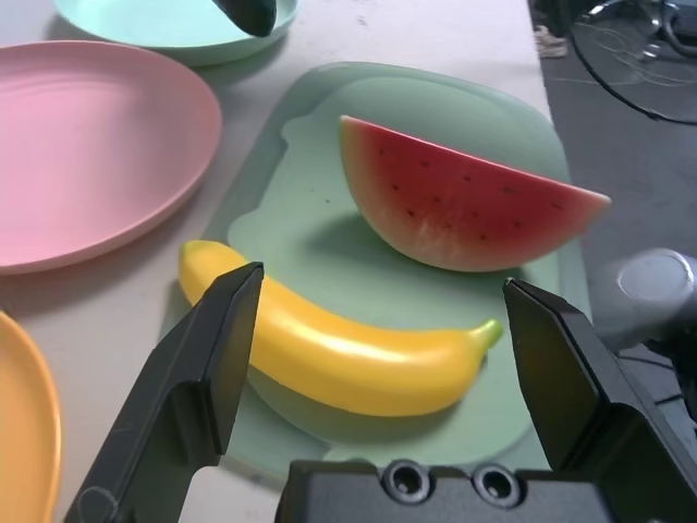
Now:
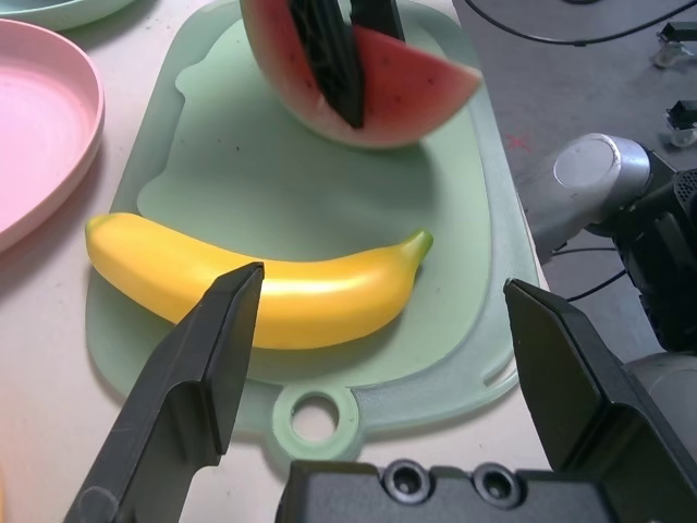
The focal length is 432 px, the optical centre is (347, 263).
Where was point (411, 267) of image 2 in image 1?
[476, 354]
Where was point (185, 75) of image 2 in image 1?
[291, 125]
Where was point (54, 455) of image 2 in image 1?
hidden
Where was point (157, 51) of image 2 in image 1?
[270, 99]
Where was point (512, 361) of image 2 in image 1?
hidden
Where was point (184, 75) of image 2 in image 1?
[290, 125]
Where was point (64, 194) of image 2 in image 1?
[169, 214]
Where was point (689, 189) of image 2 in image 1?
out of view
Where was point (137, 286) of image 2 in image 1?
hidden
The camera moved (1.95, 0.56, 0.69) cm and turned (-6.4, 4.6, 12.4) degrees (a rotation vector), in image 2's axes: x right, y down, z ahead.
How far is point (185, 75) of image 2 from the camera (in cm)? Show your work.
Same point in image 1: (291, 125)
Lens distortion: small
Without the rotation = (291, 125) rotated by (6.4, -4.6, -12.4) degrees = (217, 87)
Disparity in x = 217 - 185 = 32 px
Pixels from centre = 217 - 347 = -130 px
Depth = (focal length * move right - pixels from centre * move ahead) / disparity = (432 * 1.95 - (-130) * 0.69) / 32 = (842.4 - (-89.7)) / 32 = 932.1 / 32 = 29.1 cm
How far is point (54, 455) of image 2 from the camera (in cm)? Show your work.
Same point in image 1: hidden, so can't triangulate
Depth: about 16.5 cm
